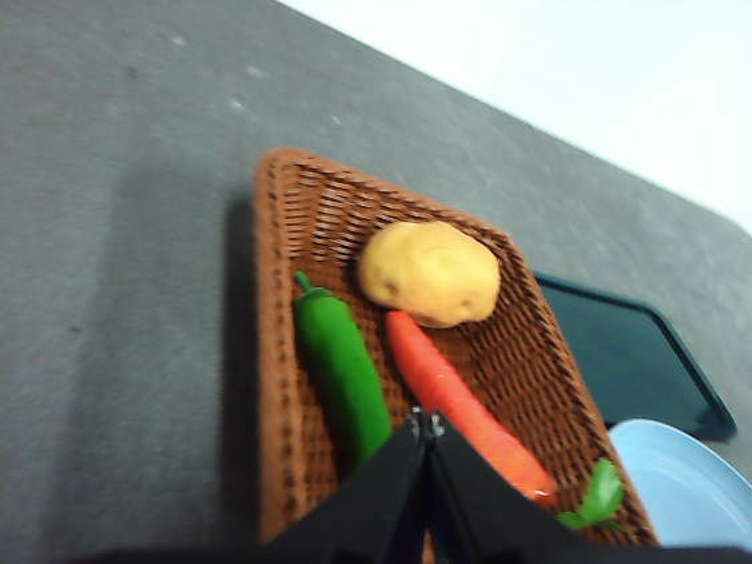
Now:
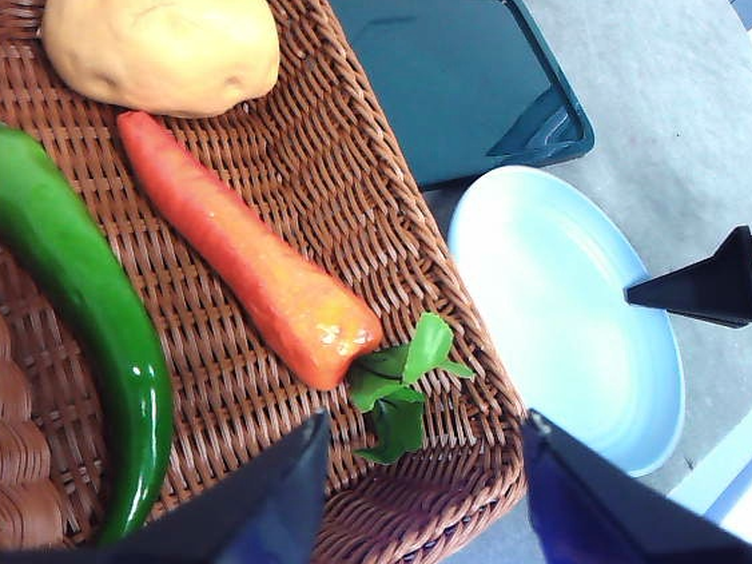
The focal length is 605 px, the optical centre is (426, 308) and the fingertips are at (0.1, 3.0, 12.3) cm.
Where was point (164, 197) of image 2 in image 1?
[409, 361]
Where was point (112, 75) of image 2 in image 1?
[397, 284]
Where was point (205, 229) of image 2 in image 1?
[432, 386]
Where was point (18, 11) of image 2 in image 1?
[340, 250]
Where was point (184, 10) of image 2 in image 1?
[451, 253]
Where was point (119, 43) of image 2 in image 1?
[408, 265]
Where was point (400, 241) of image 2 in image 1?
[573, 432]
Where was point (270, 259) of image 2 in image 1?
[477, 415]
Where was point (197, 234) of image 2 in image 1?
[425, 390]
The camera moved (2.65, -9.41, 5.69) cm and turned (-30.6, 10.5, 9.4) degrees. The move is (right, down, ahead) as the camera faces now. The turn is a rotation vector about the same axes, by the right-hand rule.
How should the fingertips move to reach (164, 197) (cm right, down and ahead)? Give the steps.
In image 1: (409, 361)
Lens distortion: small
With the camera's turn undone = (409, 361) rotated by (30.6, -10.5, -9.4) degrees = (267, 29)
Shift in y = 29 − 197 = -168 px
Pixels from centre = 29 − 308 = -279 px
Depth = (focal length × move down − pixels from centre × move ahead) ÷ shift = (605 × (-9.41) − (-279) × 5.69) ÷ (-168) = (-5693.05 − (-1587.51)) ÷ (-168) = -4105.54 ÷ (-168) = 24.4 cm
Right of the camera = (x − centre x) × depth ÷ focal length = (164 − 426) × 24.4 ÷ 605 = -10.6 cm
Down from the camera = (y − centre y) × depth ÷ focal length = (197 − 308) × 24.4 ÷ 605 = -4.5 cm
Offset = (right, down, depth) − fingertips = (-10.6, -4.5, 24.4) − (0.1, 3.0, 12.3) = (-10.7, -7.5, 12.1) cm
Between the fingers? no
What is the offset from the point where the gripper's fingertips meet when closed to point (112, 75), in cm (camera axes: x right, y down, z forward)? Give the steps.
In image 1: (397, 284)
Lens distortion: small
With the camera's turn undone = (397, 284) rotated by (30.6, -10.5, -9.4) degrees = (229, -71)
Shift in y = -71 − 75 = -146 px
Pixels from centre = -71 − 308 = -379 px
Depth = (focal length × move down − pixels from centre × move ahead) ÷ shift = (605 × (-9.41) − (-379) × 5.69) ÷ (-146) = (-5693.05 − (-2156.51)) ÷ (-146) = -3536.54 ÷ (-146) = 24.2 cm
Right of the camera = (x − centre x) × depth ÷ focal length = (112 − 426) × 24.2 ÷ 605 = -12.6 cm
Down from the camera = (y − centre y) × depth ÷ focal length = (75 − 308) × 24.2 ÷ 605 = -9.3 cm
Offset = (right, down, depth) − fingertips = (-12.6, -9.3, 24.2) − (0.1, 3.0, 12.3) = (-12.7, -12.3, 11.9) cm
Between the fingers? no
